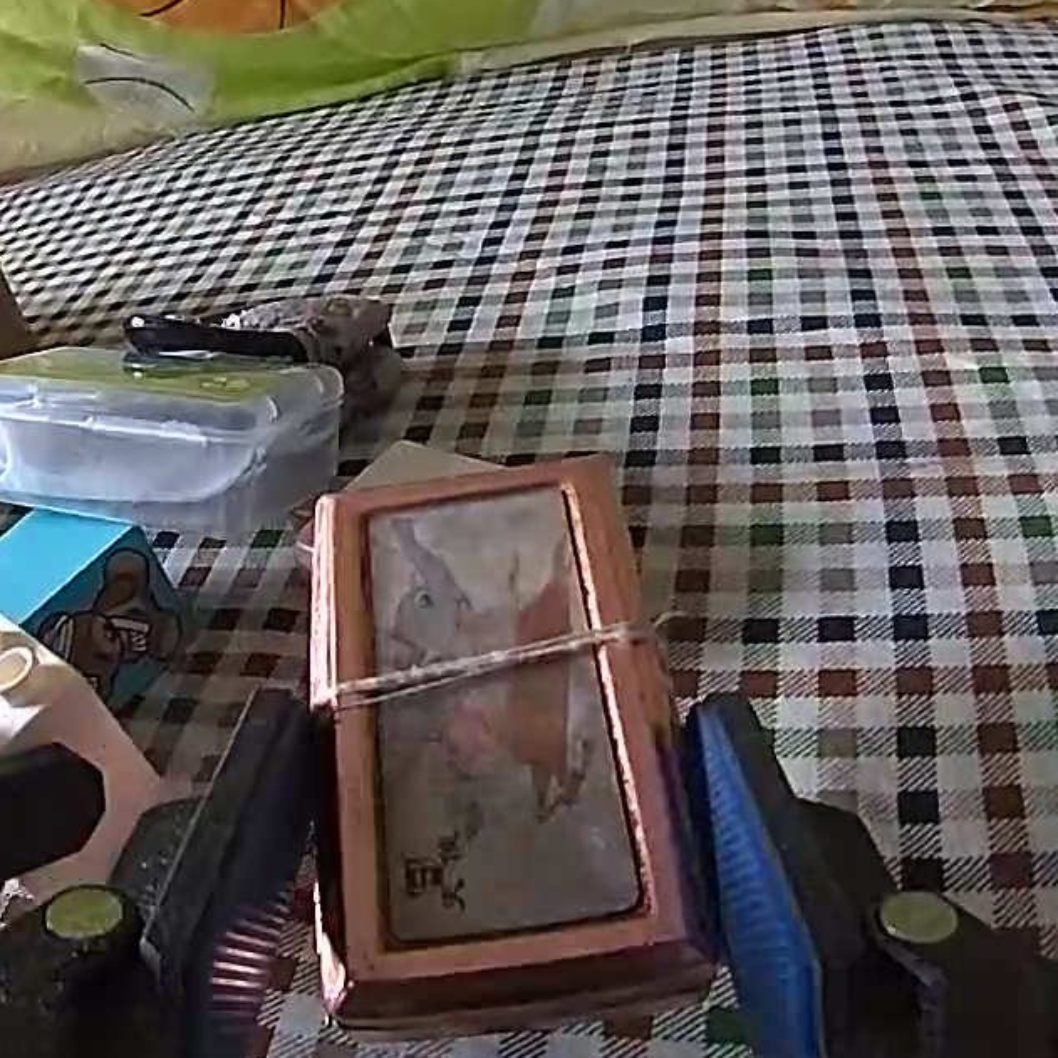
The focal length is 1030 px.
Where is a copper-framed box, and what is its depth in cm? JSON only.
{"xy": [587, 919], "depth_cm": 9.6}
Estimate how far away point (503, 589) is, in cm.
12.6
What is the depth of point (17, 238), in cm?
43.4
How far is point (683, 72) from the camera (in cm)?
40.6
